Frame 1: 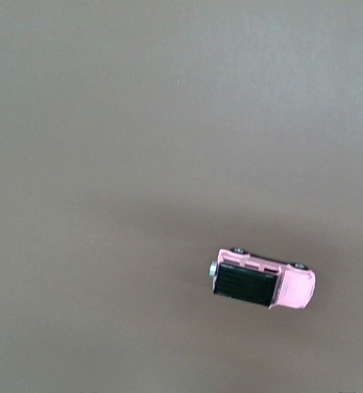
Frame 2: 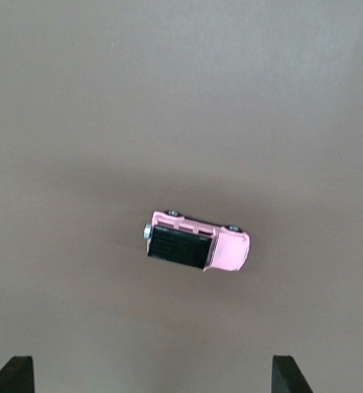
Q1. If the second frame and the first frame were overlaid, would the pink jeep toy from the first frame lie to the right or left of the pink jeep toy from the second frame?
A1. Right

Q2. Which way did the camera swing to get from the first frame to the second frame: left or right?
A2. Right

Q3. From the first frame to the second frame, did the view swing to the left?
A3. No

